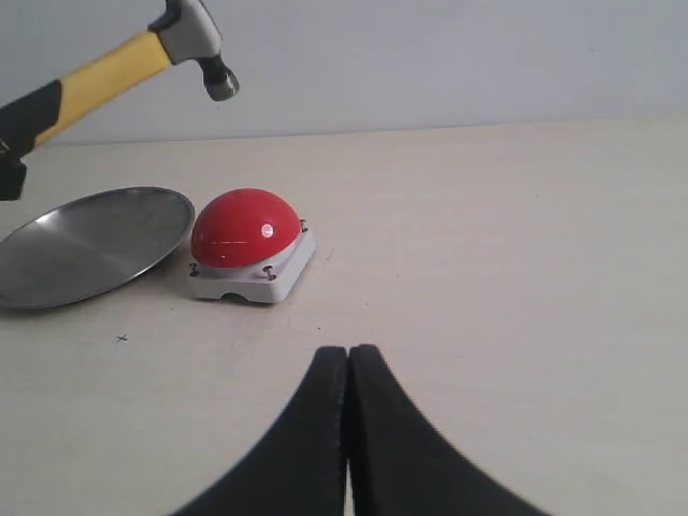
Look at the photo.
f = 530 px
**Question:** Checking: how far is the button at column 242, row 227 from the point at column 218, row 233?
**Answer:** 0.8 in

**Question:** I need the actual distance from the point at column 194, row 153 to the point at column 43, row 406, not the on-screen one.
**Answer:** 17.1 in

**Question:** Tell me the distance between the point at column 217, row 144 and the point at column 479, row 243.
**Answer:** 17.4 in

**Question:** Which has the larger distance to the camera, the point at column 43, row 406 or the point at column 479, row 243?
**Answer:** the point at column 479, row 243

